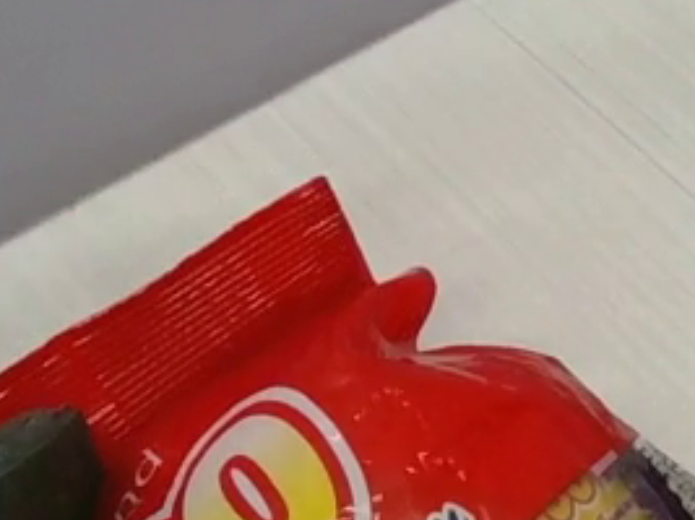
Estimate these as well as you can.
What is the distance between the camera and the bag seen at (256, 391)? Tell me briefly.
Roughly 0.147 metres.
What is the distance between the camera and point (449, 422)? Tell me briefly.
Roughly 0.137 metres.
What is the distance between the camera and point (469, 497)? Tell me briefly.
Roughly 0.130 metres.
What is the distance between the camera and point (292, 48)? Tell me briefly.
Roughly 0.501 metres.
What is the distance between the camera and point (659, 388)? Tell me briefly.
Roughly 0.206 metres.
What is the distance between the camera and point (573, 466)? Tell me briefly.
Roughly 0.133 metres.
